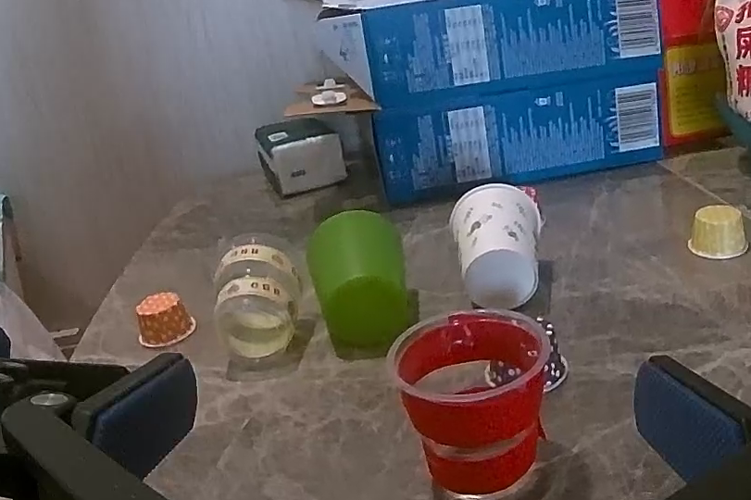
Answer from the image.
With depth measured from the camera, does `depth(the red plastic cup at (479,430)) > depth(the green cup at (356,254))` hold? no
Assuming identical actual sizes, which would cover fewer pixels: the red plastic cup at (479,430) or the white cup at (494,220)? the white cup
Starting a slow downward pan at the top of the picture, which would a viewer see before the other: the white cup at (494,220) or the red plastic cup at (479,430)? the white cup
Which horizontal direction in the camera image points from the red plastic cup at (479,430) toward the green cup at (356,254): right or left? left
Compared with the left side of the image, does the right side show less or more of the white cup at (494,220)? more
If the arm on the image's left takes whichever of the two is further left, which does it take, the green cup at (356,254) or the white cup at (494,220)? the green cup
